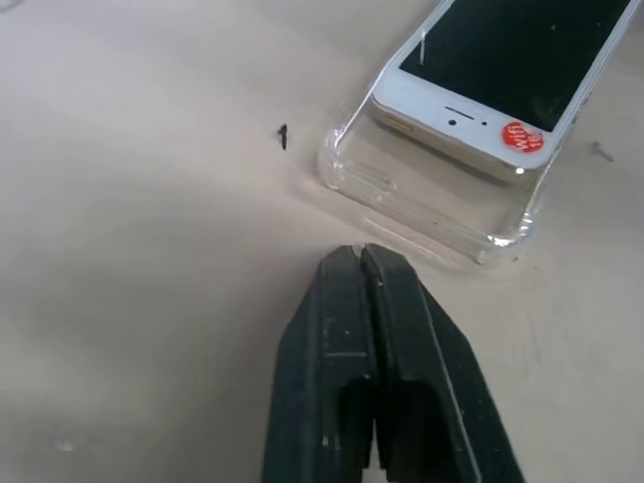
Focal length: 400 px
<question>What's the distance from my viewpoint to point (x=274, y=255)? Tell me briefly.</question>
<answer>Point (x=274, y=255) is at a depth of 10.6cm.</answer>
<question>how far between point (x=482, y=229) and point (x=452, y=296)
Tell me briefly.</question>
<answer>The distance of point (x=482, y=229) from point (x=452, y=296) is about 2.0cm.</answer>
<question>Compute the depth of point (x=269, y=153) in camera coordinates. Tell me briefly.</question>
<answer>Point (x=269, y=153) has a depth from the camera of 11.9cm.</answer>
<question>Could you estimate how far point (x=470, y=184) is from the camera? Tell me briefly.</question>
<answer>Measured from the camera, point (x=470, y=184) is 11.3cm away.</answer>
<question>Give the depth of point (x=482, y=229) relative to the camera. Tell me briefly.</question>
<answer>Relative to the camera, point (x=482, y=229) sits at a depth of 10.6cm.</answer>
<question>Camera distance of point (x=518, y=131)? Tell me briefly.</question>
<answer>In this image, the depth of point (x=518, y=131) is roughly 10.9cm.</answer>
